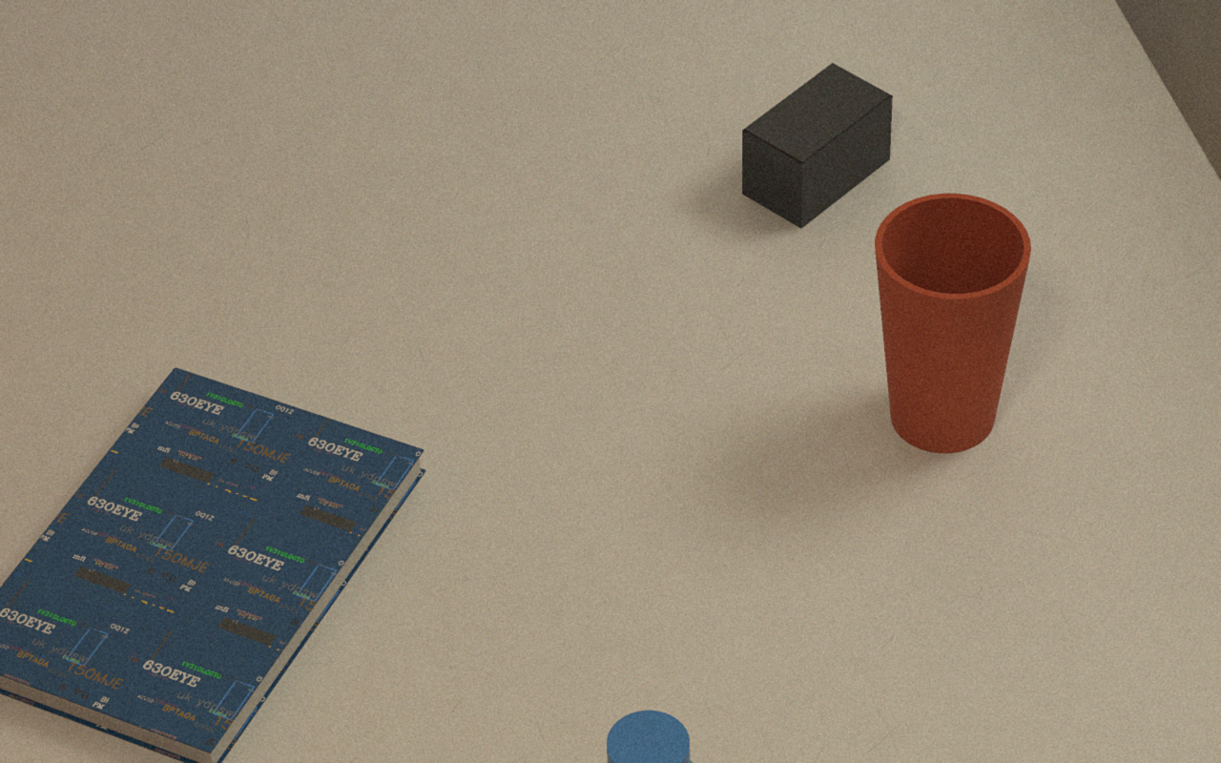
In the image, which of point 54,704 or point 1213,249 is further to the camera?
point 1213,249

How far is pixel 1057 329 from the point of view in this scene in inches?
60.39

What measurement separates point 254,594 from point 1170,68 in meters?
0.76

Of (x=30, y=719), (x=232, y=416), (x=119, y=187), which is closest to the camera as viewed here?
(x=30, y=719)

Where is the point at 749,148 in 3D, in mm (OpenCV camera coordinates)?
(64, -108, 1578)

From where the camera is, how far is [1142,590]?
142.3 centimetres

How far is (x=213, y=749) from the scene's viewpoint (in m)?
1.36

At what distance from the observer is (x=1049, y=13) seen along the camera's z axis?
1692 mm

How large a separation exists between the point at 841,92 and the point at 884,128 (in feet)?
0.09

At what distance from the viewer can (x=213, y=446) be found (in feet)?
4.85

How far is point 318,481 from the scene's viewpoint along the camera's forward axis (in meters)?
1.46

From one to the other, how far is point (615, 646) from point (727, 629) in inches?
1.84

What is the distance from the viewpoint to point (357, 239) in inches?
62.54

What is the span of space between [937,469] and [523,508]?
0.588 ft

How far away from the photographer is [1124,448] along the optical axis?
1.48 meters

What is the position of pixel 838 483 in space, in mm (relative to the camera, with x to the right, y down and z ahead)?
(98, 44, 1471)

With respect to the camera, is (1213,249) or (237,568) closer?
(237,568)

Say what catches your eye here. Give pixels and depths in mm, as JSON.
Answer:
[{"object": "box", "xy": [817, 145], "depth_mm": 1564}]
